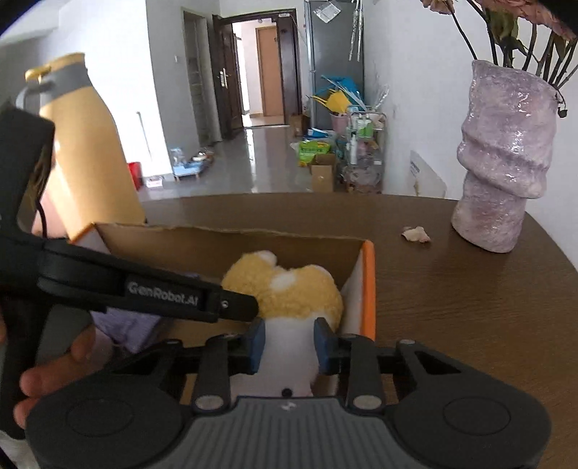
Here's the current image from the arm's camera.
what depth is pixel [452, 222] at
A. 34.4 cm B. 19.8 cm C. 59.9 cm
A. 34.4 cm
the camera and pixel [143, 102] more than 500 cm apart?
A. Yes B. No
B. No
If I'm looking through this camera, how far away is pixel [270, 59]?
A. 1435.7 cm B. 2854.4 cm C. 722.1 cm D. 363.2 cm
D. 363.2 cm
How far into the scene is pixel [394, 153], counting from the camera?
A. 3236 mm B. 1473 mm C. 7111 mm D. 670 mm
B. 1473 mm
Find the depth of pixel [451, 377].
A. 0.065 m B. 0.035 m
A. 0.065 m
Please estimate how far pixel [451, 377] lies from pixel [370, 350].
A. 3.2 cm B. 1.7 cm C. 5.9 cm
A. 3.2 cm
